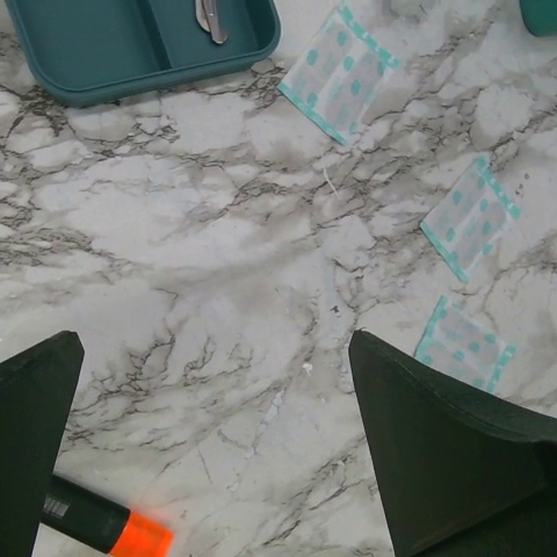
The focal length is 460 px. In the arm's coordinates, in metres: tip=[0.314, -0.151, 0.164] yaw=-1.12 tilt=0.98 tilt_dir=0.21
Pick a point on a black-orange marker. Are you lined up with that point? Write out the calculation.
Black-orange marker: pixel (86, 516)
Spot straight below the gripper: (148, 327)
Offset right in the picture ≈ -0.037 m
Offset up in the picture ≈ -0.109 m
Picture right, in the arm's axes = (cos(yaw), sin(yaw)) = (cos(-1.12), sin(-1.12)) = (0.436, -0.900)
Picture up, in the arm's axes = (-sin(yaw), cos(yaw)) = (0.900, 0.436)
Move = offset right · picture right + offset up · picture up = -0.037 · (0.436, -0.900) + (-0.109) · (0.900, 0.436) = (-0.114, -0.014) m
Goal = tip + move = (0.314, -0.151) + (-0.114, -0.014) = (0.200, -0.165) m
Length of the move = √((-0.114)² + (-0.014)²) = 0.115 m
Lined up (within 0.02 m)? 0.115 ≥ 0.02, so no
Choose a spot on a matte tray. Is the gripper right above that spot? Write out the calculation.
Matte tray: pixel (94, 51)
Spot straight below the gripper: (148, 327)
Offset right in the picture ≈ -0.038 m
Offset up in the picture ≈ 0.170 m
Picture right, in the arm's axes = (cos(yaw), sin(yaw)) = (cos(-1.12), sin(-1.12)) = (0.436, -0.900)
Picture up, in the arm's axes = (-sin(yaw), cos(yaw)) = (0.900, 0.436)
Move = offset right · picture right + offset up · picture up = -0.038 · (0.436, -0.900) + 0.170 · (0.900, 0.436) = (0.136, 0.108) m
Goal = tip + move = (0.314, -0.151) + (0.136, 0.108) = (0.450, -0.043) m
Length of the move = √(0.136² + 0.108²) = 0.174 m
Lined up (within 0.02 m)? 0.174 ≥ 0.02, so no
